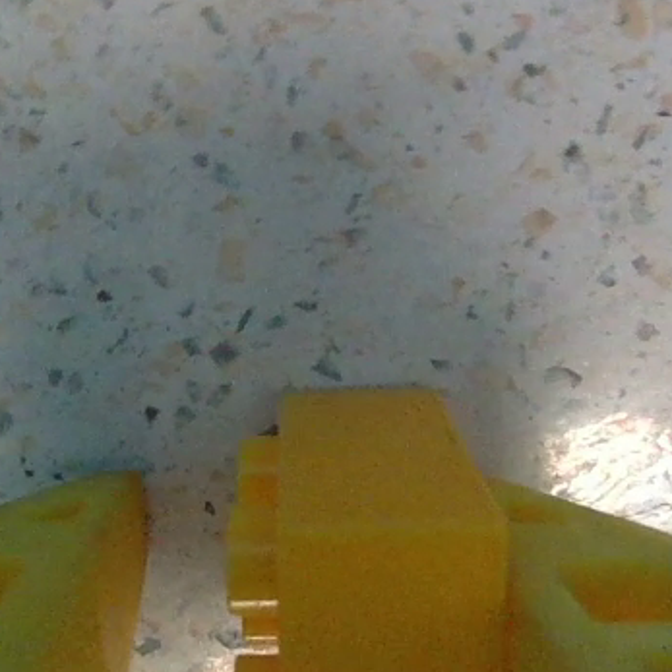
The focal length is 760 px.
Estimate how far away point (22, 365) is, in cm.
9.1
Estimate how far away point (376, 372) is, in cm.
9.2
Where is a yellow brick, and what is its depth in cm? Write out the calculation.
Location: (368, 549)
Edges: (231, 547), (506, 547)
Size in pixels = 506 - 231 = 275 px
True size ~ 2.5 cm
Depth = focal length * true size / size in pixels = 760 * 2.5 / 275 = 6.9 cm
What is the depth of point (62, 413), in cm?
9.2
